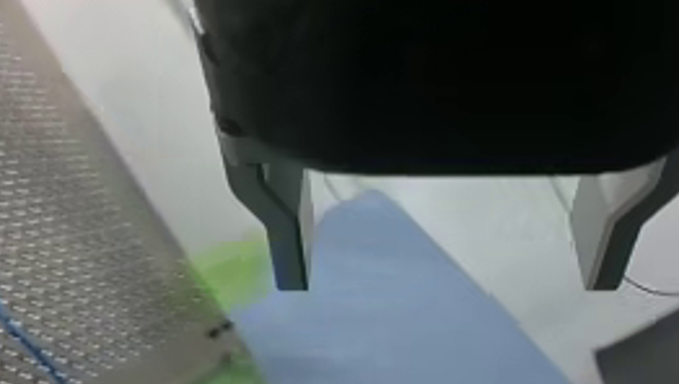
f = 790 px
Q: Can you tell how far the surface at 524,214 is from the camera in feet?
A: 4.5 ft
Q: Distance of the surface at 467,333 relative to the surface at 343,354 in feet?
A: 0.7 ft
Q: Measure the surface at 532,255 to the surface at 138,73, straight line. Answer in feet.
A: 2.4 ft
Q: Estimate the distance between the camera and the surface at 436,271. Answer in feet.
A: 4.0 ft
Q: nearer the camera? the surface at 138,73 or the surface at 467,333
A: the surface at 467,333
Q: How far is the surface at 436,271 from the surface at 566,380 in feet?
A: 0.9 ft
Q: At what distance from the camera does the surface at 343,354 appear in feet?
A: 3.4 ft
